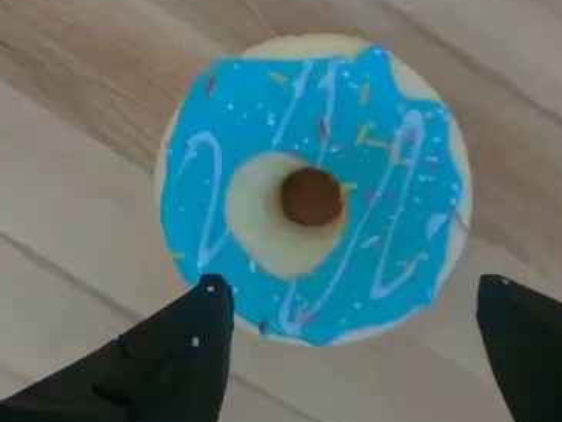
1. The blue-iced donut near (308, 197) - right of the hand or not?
No
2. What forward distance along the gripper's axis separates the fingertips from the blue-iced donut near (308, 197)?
1 in
